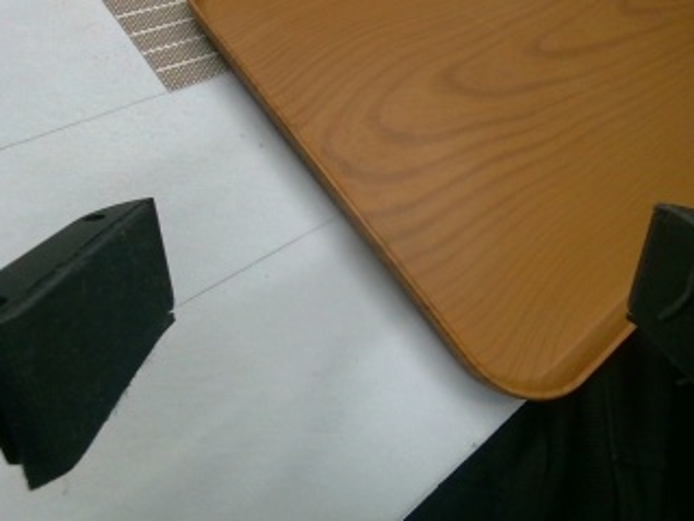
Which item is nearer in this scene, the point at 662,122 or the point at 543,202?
the point at 543,202

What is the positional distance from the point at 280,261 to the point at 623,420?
16.0 centimetres

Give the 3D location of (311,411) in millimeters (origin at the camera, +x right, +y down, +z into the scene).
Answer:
(-13, 53, 167)

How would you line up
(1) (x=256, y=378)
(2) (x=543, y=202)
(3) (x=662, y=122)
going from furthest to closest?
(3) (x=662, y=122)
(2) (x=543, y=202)
(1) (x=256, y=378)

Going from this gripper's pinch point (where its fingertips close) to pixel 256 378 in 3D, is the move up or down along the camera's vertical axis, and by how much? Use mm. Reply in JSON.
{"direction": "down", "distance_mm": 47}

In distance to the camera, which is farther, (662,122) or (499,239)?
(662,122)

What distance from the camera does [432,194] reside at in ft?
0.705

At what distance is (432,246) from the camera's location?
0.203 m

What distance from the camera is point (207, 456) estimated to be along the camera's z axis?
0.508ft

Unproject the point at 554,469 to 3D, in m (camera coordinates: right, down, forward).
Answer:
(0.081, 0.081, 0.178)

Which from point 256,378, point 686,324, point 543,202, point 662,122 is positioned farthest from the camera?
point 662,122

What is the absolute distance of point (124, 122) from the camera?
20.4 centimetres

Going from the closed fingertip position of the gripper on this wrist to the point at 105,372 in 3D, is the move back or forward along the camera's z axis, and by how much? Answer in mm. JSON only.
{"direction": "back", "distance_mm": 34}

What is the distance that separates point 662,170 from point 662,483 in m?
0.163

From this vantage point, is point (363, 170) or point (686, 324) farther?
point (363, 170)

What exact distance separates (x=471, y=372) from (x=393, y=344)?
0.104 ft

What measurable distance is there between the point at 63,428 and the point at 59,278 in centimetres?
2.1

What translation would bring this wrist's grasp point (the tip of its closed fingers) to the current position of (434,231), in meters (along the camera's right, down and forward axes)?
(0.029, -0.008, 0.099)

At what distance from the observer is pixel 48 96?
0.202 metres

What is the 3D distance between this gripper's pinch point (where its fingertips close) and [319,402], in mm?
85

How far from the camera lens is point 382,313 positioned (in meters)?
0.189

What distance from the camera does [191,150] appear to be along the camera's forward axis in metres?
0.205

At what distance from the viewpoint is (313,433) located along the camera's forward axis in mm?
164

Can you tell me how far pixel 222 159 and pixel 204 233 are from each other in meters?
0.037

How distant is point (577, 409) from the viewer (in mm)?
189

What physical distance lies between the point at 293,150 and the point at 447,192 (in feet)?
0.240

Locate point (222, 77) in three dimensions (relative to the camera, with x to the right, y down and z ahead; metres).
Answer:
(-0.059, -0.087, 0.226)
